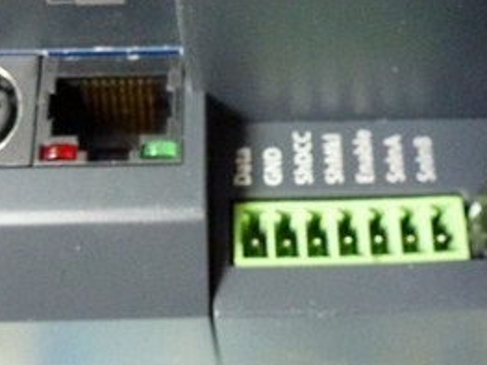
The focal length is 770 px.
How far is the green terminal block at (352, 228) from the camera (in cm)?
8.9
